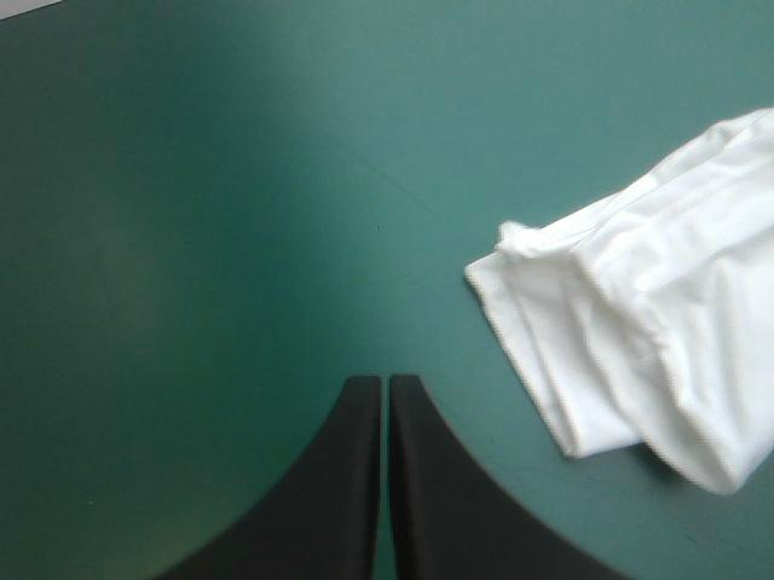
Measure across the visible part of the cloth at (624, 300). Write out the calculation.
Actual span ~ 17.8 cm
Opposite edges: (481, 300), (764, 300)
Span in pixels = 764 - 481 = 283 px
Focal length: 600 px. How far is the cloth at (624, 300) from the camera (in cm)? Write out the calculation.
Distance = focal length * actual span / span in pixels = 600 * 17.8 / 283 = 37.7 cm
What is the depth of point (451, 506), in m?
0.073
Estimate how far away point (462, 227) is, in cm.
42.6
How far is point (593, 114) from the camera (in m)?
0.448
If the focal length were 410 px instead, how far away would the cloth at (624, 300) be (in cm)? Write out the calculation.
Distance = focal length * actual span / span in pixels = 410 * 17.8 / 283 = 25.8 cm
